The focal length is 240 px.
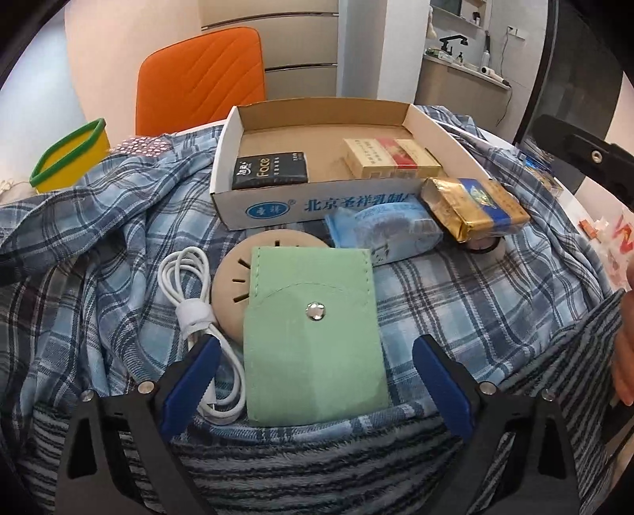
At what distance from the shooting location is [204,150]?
0.836 ft

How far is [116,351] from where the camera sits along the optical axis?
99 millimetres

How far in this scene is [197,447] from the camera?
0.08 m

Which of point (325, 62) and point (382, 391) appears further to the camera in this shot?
point (325, 62)

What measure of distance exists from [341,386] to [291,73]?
41.72 inches

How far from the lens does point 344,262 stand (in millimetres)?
137

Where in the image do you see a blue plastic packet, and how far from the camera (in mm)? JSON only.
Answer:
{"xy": [380, 233], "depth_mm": 150}

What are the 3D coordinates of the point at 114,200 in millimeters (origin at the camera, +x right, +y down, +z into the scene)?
(-185, -61, 159)

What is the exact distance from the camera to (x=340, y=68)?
116.4 centimetres

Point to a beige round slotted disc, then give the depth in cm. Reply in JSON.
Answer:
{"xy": [233, 285], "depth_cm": 13.6}

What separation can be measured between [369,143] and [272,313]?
195mm

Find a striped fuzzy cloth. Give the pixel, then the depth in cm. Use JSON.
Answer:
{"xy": [296, 467], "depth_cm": 6.8}

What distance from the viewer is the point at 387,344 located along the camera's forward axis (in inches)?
5.30

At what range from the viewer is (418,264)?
0.547ft

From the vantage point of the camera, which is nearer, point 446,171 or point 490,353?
point 490,353

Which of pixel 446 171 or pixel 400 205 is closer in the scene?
pixel 400 205

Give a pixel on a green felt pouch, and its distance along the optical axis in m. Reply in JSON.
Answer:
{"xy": [314, 332], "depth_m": 0.117}

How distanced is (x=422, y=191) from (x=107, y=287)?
26.9 centimetres

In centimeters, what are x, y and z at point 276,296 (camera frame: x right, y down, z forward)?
(-2.0, 1.5, 12.3)

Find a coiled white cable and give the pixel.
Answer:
[197,317]

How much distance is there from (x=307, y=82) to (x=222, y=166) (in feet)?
3.04

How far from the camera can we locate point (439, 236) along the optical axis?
160 mm
